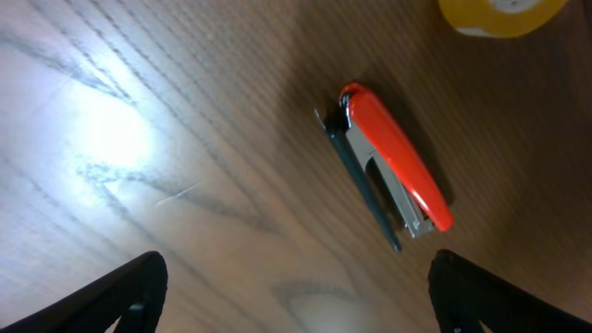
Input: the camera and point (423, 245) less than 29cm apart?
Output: Yes.
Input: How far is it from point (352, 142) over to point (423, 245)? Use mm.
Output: 104mm.
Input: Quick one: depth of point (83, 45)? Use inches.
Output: 5.4in.
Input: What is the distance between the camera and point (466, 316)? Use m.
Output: 0.073m.
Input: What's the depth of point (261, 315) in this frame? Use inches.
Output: 8.5in.
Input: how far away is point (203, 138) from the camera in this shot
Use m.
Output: 0.159m.
